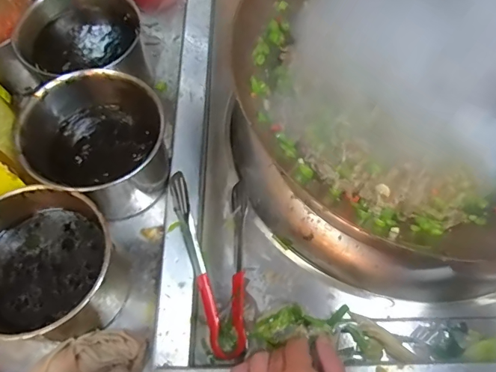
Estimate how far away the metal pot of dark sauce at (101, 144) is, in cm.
51.3
